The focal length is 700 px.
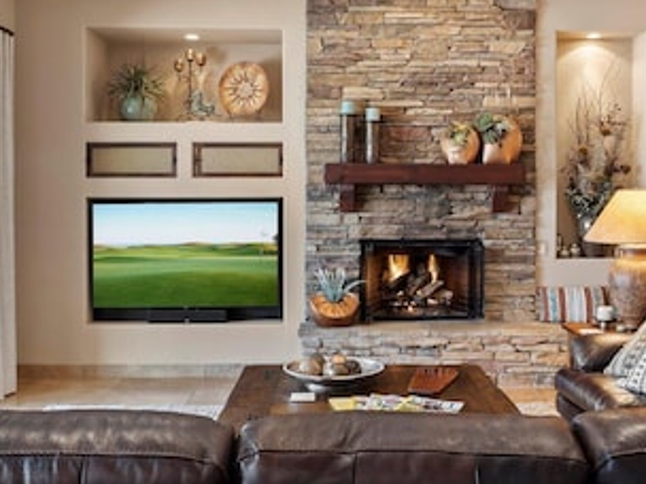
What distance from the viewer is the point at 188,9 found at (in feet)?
16.4

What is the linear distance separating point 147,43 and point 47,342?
2400 millimetres

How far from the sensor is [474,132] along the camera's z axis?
4.89m

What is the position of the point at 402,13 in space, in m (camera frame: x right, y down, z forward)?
(0.58, -1.65, 4.96)

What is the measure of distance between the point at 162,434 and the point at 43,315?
14.2ft

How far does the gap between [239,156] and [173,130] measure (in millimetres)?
506

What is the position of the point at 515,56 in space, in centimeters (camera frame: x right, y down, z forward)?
(140, -135, 498)

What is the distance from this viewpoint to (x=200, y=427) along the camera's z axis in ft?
4.10

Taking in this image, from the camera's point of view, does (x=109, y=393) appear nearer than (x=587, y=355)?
No

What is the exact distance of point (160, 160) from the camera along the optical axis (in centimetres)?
509

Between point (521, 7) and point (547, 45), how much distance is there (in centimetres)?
34

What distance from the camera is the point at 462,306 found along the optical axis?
205 inches

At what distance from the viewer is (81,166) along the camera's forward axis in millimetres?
5084

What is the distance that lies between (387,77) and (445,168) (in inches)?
31.2

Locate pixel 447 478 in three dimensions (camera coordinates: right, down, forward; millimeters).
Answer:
(202, 380, 1143)

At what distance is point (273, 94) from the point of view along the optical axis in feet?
18.1

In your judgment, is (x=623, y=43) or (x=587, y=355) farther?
(x=623, y=43)

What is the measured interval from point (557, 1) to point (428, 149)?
4.75 ft

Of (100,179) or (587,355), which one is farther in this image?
(100,179)

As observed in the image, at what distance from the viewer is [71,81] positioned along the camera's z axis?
5055 millimetres

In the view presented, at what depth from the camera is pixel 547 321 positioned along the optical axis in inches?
198
